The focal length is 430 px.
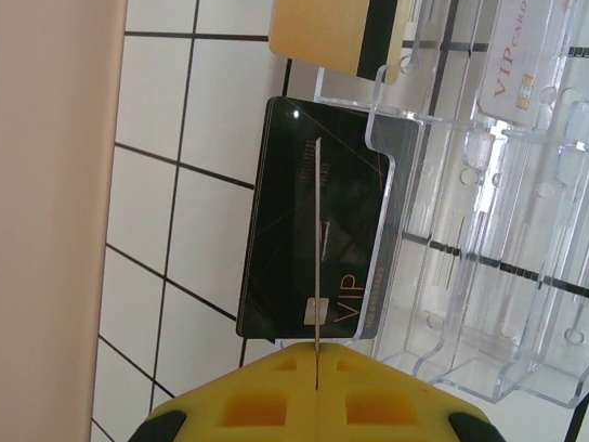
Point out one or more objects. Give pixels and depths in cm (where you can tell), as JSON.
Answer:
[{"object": "tan-gold credit card", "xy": [319, 1], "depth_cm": 13.0}, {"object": "white card", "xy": [532, 36], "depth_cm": 18.5}, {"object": "thin card", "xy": [282, 208], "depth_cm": 14.4}, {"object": "black card", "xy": [280, 241], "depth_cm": 14.7}, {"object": "clear plastic box", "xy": [509, 273]}]

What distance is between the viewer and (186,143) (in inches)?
13.39

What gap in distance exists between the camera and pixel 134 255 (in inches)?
15.67

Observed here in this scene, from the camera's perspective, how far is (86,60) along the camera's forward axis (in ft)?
1.29

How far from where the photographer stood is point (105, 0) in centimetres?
38.8

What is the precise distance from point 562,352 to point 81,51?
42.9cm

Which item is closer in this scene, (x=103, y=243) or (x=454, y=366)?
(x=454, y=366)

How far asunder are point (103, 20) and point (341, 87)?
288 millimetres

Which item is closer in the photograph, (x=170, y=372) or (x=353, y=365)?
(x=353, y=365)

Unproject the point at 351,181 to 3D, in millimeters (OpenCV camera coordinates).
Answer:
(20, -14, 146)

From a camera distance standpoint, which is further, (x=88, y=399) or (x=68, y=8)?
(x=88, y=399)

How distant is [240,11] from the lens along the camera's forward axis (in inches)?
11.57

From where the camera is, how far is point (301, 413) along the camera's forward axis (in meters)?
0.07

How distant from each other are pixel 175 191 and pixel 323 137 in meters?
0.24

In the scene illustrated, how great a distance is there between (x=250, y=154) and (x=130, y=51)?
175 mm

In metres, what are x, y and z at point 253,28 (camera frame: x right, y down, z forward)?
(-0.027, -0.131, 0.288)

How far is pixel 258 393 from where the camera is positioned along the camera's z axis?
0.07 metres

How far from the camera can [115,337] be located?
0.43 m
